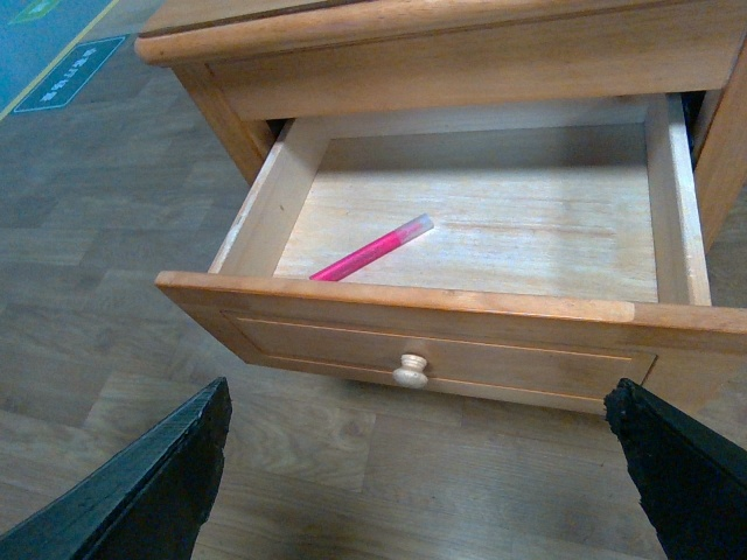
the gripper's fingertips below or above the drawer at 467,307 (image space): Below.
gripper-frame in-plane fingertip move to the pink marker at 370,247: 1.3 cm to the left; 11.2 cm down.
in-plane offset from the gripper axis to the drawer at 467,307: 4.3 cm to the right; 6.9 cm down.
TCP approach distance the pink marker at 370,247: 30.7 cm.
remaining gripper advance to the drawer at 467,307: 14.1 cm.
